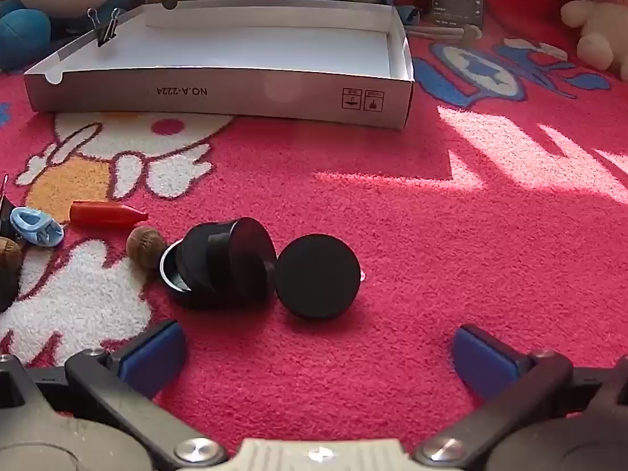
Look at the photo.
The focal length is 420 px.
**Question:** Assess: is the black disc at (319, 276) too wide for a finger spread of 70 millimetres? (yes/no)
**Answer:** No

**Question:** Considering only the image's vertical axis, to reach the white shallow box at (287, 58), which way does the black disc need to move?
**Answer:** Up

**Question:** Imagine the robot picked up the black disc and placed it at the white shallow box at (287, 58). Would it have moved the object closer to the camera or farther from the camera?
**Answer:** Farther

